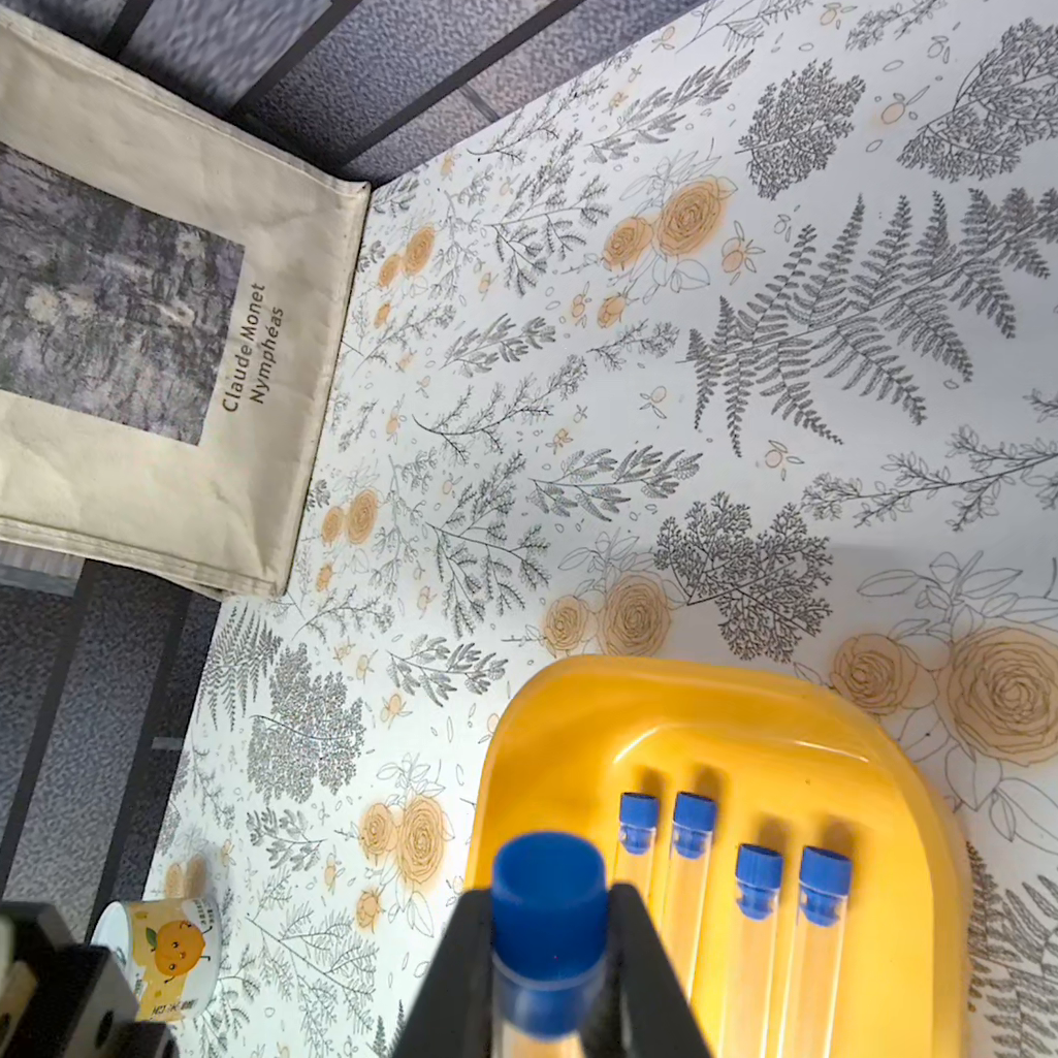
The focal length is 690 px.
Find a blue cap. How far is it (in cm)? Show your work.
Position in the image: (822, 867)
Edges: (820, 925), (828, 850)
Span in pixels = √((828 − 820)² + (925 − 850)²) = 75 px
True span ≈ 2.3 cm
Depth = focal length × true span / span in pixels = 690 × 2.3 / 75 = 21.2 cm
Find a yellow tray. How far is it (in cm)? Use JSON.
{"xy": [608, 725], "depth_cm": 28.3}
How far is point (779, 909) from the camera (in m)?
0.239
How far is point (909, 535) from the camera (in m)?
0.247
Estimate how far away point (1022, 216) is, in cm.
24.7
